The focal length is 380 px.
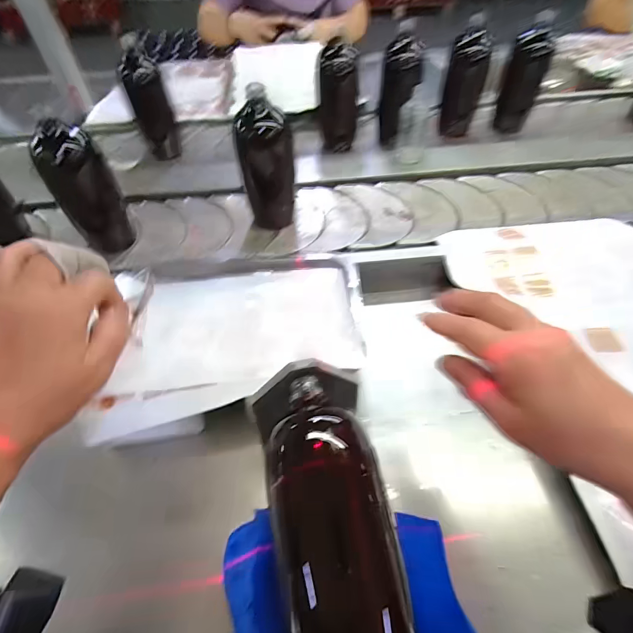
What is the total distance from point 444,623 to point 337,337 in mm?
258

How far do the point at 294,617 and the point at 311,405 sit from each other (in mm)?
137

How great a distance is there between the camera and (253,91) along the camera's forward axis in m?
0.487

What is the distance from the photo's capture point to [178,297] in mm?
460

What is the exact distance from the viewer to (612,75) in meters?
1.015

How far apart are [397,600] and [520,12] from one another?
3.037ft

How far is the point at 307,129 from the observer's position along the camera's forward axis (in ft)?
2.753

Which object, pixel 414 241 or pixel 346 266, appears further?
pixel 414 241

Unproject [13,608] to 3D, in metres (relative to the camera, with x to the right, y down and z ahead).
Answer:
(-0.178, 0.171, 0.221)

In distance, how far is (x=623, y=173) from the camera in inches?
27.59

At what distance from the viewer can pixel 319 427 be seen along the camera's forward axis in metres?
0.289

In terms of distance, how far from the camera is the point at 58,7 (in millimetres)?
760

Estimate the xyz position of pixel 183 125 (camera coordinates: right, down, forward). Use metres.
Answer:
(-0.299, -0.430, 0.846)

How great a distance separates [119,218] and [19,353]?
1.376 feet

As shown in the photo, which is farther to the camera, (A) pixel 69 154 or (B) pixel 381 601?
(A) pixel 69 154

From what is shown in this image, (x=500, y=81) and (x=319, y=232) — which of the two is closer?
(x=319, y=232)

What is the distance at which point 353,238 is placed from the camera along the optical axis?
0.601 metres

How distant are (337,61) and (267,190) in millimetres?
305

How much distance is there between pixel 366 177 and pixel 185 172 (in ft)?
1.195

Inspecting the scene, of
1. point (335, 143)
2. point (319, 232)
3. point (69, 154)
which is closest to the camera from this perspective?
point (69, 154)

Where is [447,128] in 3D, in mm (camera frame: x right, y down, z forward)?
(281, -403, 807)

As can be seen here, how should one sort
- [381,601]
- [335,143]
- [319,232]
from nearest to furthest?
[381,601] → [319,232] → [335,143]

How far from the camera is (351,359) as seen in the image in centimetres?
40.6
